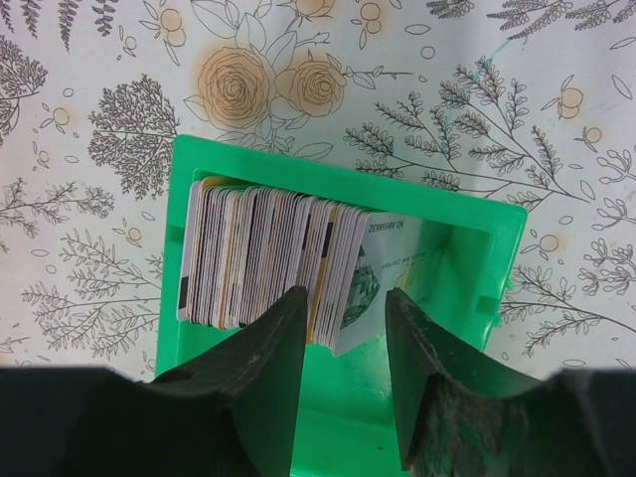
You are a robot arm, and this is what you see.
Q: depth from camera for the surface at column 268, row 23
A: 20.5 centimetres
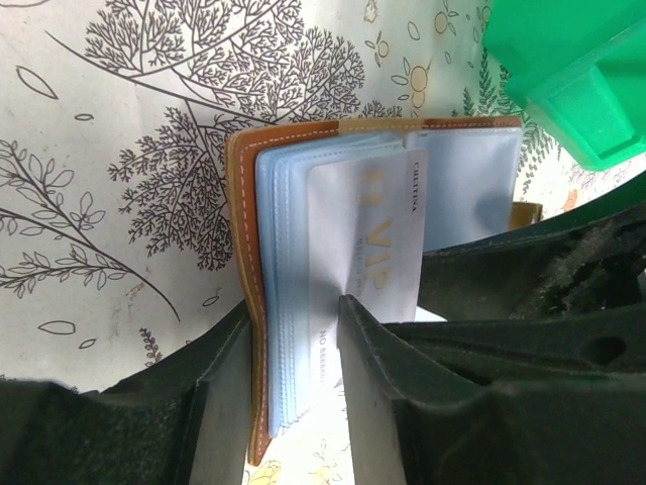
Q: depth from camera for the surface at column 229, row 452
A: 9.4 centimetres
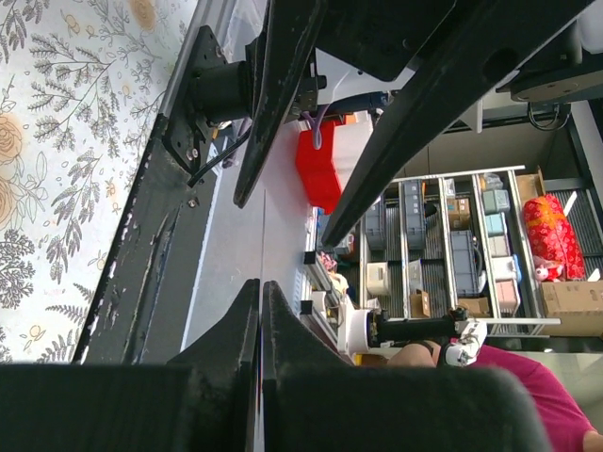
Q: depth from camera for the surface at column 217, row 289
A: 48.6 centimetres
